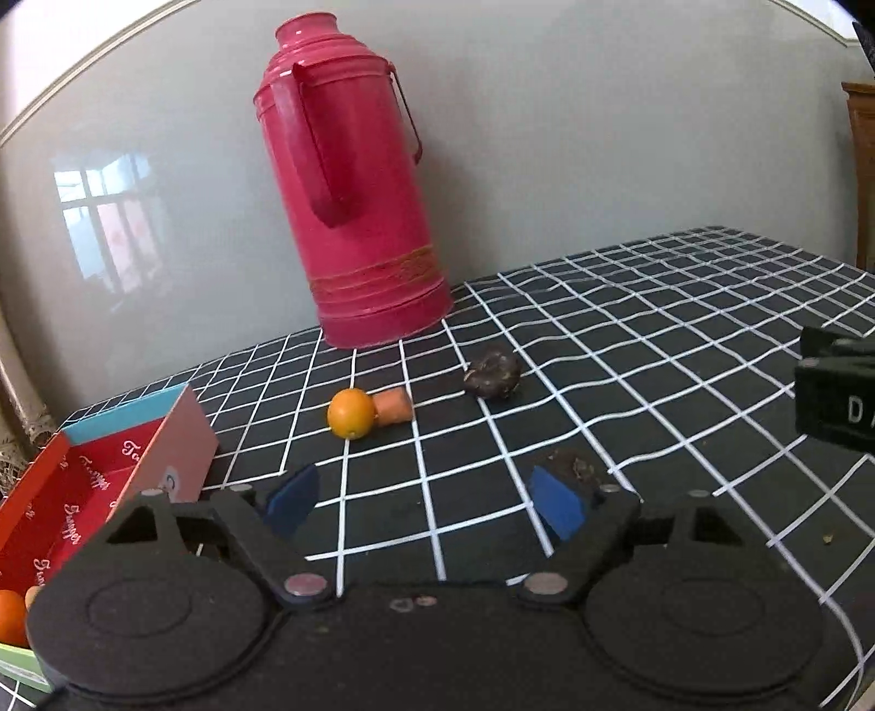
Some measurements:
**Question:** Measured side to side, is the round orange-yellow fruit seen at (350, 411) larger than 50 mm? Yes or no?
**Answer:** no

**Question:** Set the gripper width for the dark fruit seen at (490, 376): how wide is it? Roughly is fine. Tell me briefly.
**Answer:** Close to 35 mm.

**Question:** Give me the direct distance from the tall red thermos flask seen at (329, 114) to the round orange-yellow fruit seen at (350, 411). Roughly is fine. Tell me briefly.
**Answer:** My estimate is 259 mm.

